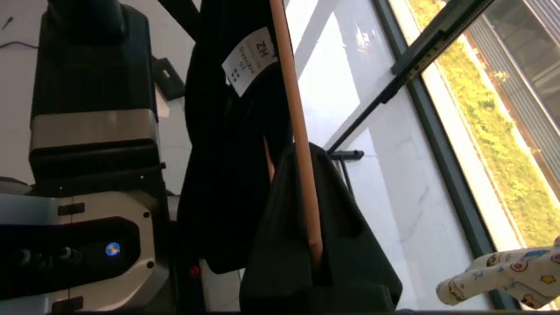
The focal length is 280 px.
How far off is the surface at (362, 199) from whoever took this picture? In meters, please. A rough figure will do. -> Approx. 0.95 metres
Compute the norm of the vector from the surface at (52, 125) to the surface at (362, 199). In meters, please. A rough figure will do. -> Approx. 0.84 metres
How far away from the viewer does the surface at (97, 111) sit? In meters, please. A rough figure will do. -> Approx. 0.40 metres
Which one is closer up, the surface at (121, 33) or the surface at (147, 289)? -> The surface at (147, 289)
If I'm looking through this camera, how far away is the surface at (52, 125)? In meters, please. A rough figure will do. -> Approx. 0.38 metres
